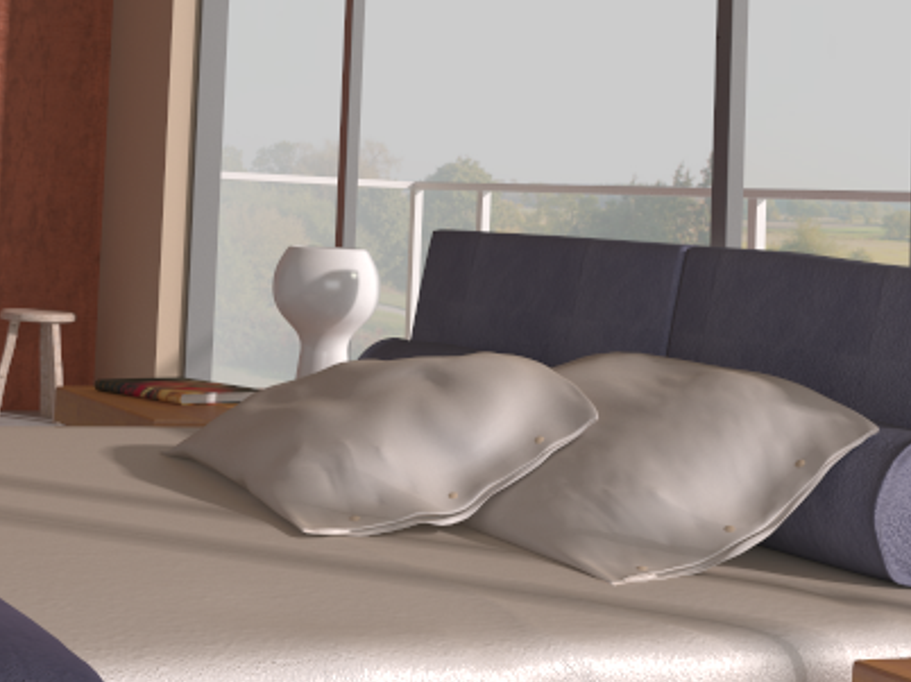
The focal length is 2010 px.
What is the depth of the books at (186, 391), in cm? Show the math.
Edges: (94, 383), (244, 396)
Actual span: about 32.7 cm
Span in pixels = sqrt((244 - 94)^2 + (396 - 383)^2) = 151 px
Depth = focal length * actual span / span in pixels = 2010 * 32.7 / 151 = 435.3 cm
